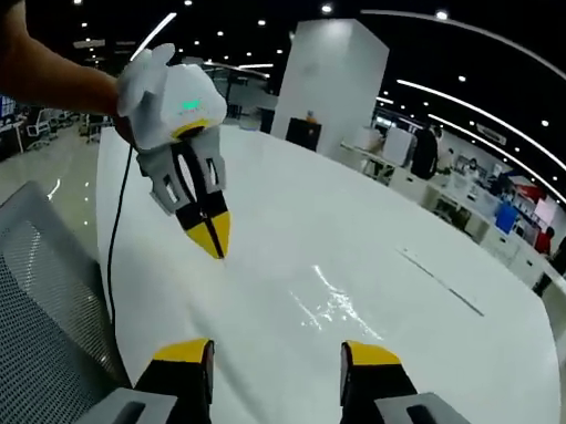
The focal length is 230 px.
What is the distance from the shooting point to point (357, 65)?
2124mm

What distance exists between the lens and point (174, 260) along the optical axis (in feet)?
1.00

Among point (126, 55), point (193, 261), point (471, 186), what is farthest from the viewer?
point (126, 55)

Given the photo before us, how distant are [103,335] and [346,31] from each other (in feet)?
9.04

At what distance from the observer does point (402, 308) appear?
314 mm

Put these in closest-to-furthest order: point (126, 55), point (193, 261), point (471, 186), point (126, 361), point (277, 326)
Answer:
1. point (126, 361)
2. point (277, 326)
3. point (193, 261)
4. point (471, 186)
5. point (126, 55)

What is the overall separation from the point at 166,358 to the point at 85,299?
24.3cm

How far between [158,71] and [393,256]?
1.596ft

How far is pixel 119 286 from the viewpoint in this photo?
9.29 inches

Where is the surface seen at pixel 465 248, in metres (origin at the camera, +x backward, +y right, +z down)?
(-0.577, 0.588, 0.106)

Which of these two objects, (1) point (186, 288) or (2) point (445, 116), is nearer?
(1) point (186, 288)

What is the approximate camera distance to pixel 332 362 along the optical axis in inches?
8.63

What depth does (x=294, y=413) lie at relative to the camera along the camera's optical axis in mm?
160

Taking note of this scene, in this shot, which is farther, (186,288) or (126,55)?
(126,55)

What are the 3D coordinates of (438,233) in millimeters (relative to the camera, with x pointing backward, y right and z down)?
(-624, 492, 59)

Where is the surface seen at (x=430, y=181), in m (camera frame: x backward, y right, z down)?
(-1.712, 1.261, -0.282)

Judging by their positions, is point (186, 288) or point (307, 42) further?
point (307, 42)

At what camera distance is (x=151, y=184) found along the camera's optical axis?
49.4 cm

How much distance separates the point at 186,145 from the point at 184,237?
0.20 m

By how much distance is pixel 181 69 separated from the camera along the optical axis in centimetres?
13.2

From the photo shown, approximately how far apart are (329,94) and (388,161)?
92.2 cm

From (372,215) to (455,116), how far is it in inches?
170.96

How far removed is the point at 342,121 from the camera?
7.611ft
